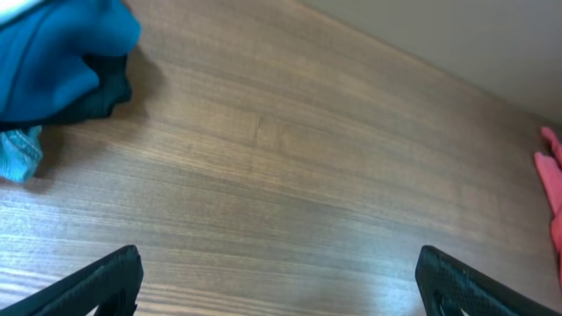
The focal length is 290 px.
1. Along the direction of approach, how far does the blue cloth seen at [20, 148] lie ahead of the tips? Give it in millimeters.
137
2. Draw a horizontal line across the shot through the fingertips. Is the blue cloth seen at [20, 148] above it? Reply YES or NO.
YES.
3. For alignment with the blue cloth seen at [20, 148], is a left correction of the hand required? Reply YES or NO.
YES.
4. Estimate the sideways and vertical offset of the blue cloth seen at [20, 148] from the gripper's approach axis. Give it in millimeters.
left 210, then down 21
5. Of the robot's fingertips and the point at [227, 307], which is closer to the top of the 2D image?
The robot's fingertips.
